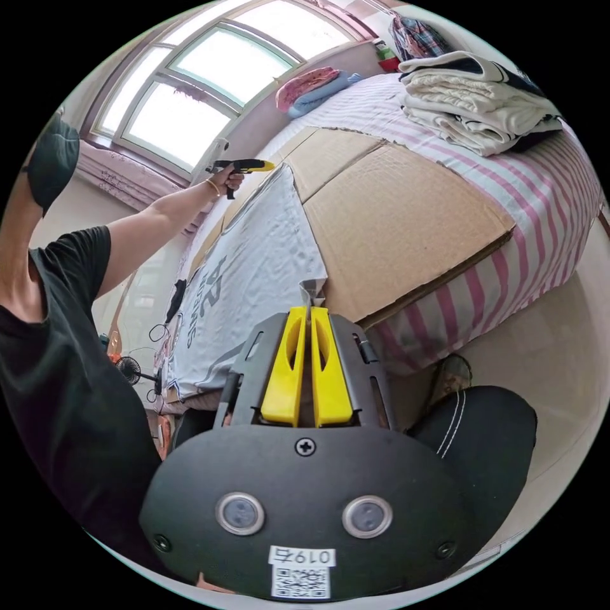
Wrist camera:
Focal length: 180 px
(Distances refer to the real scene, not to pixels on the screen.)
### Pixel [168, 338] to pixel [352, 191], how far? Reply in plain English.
Pixel [352, 191] lies at a distance from pixel [168, 338] of about 153.7 centimeters.

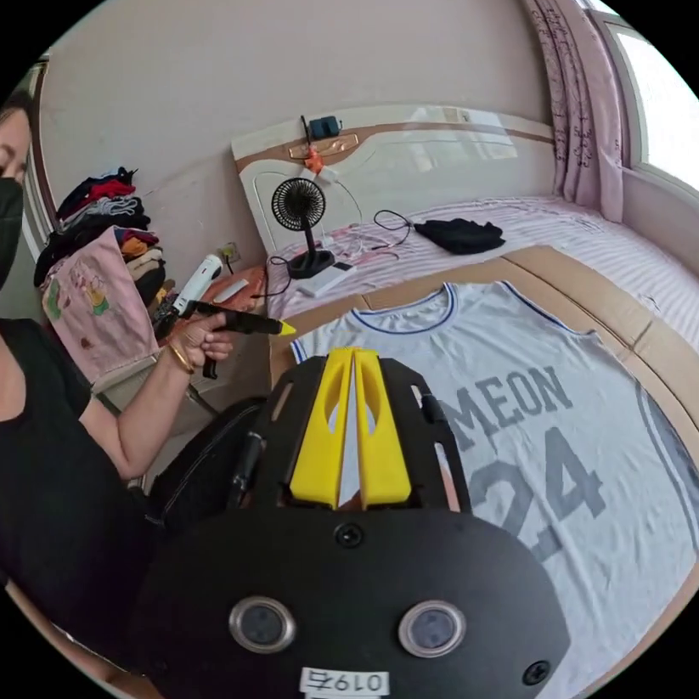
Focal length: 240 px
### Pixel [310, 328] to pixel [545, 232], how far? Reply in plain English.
Pixel [545, 232] lies at a distance from pixel [310, 328] of about 121.4 centimeters.

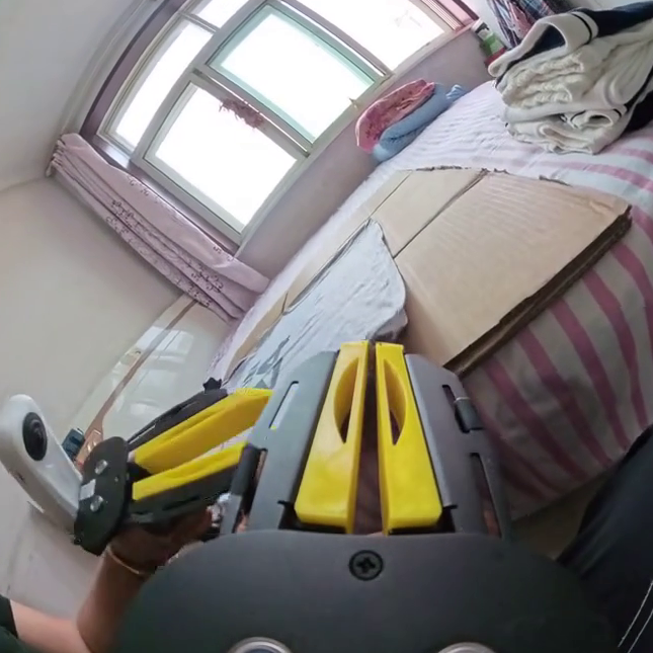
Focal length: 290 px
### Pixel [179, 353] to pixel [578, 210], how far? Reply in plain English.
Pixel [578, 210] lies at a distance from pixel [179, 353] of about 254.9 centimeters.

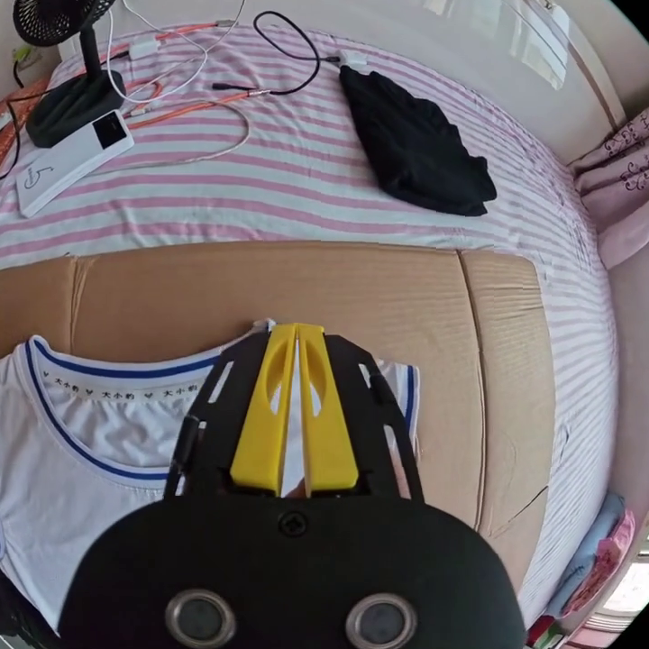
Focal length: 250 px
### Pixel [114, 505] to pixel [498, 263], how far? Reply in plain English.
Pixel [498, 263] lies at a distance from pixel [114, 505] of about 69.2 centimeters.

